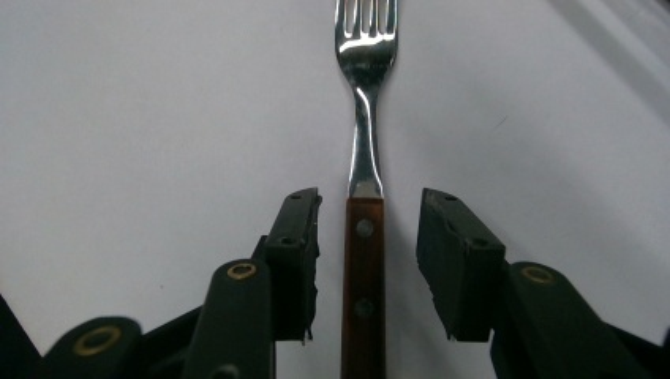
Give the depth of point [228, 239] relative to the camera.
128 mm

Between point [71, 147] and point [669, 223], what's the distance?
224 mm

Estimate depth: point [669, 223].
119 mm

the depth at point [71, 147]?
136 mm

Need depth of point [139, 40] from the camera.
138 mm

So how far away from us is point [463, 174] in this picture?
125 mm

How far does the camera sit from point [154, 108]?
135 mm

